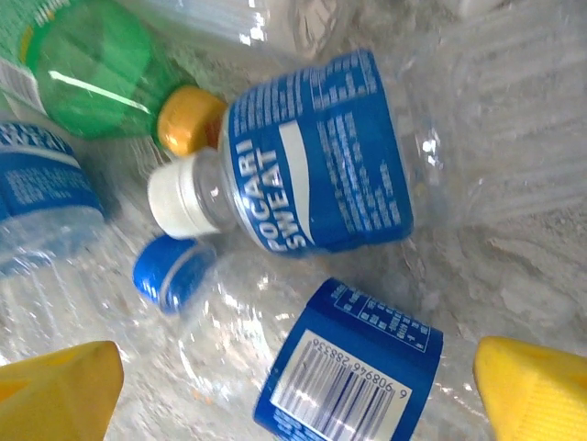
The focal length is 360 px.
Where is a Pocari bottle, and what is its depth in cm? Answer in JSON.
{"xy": [365, 369], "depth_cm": 9.7}
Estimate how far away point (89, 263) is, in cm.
19.3
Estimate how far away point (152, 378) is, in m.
0.179
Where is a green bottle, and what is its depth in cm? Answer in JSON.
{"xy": [80, 60], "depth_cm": 13.7}
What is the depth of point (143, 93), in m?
0.145
